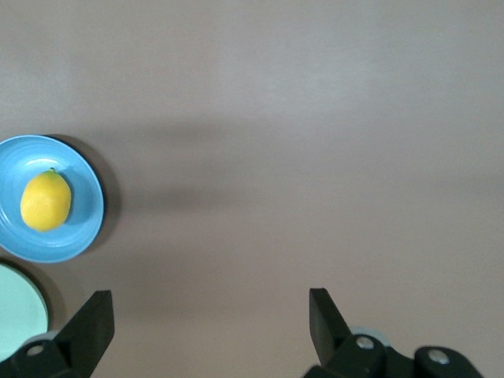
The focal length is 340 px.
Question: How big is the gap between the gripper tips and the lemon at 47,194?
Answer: about 395 millimetres

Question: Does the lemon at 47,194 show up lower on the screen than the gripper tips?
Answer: no

